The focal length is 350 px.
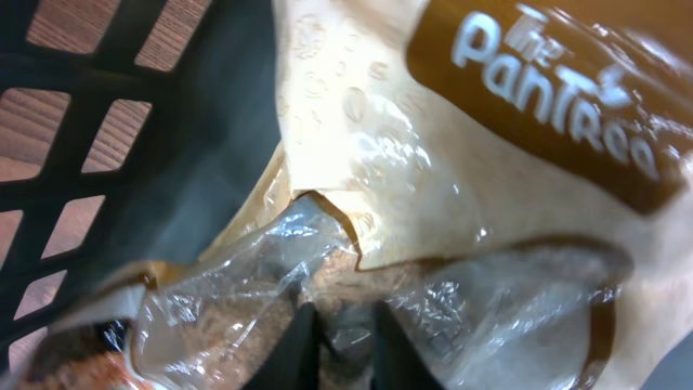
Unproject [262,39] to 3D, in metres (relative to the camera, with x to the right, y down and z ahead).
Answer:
(-0.026, -0.047, 0.105)

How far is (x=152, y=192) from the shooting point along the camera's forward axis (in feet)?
0.410

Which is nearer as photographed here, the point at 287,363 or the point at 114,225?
the point at 287,363

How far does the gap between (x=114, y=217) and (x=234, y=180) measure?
0.047m

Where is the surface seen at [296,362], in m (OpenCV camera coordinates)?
(-0.009, 0.030, 0.064)

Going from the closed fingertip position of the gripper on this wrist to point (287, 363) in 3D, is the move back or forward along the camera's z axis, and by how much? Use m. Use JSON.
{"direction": "back", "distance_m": 0.032}

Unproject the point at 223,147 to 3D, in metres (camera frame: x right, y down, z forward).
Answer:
(-0.042, -0.016, 0.120)

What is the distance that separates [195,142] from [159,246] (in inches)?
1.84

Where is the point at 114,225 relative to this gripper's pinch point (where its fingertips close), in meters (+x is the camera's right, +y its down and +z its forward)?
(-0.085, -0.023, 0.033)

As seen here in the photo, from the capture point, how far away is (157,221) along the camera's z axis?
0.131 m

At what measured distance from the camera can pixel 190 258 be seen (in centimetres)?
13.6

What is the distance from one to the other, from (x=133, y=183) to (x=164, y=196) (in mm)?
11

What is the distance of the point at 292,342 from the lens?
0.070 meters

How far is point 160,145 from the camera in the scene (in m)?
0.116

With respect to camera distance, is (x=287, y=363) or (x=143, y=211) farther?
(x=143, y=211)

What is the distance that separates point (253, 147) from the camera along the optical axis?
0.119 meters

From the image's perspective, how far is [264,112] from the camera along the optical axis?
0.113 metres

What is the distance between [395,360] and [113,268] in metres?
0.124

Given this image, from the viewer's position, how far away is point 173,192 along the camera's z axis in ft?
0.414

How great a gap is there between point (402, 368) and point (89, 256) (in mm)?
128

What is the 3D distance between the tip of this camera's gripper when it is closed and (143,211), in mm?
86

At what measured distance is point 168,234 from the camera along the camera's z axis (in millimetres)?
134

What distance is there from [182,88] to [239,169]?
1.22 inches

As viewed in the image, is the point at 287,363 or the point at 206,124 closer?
the point at 287,363
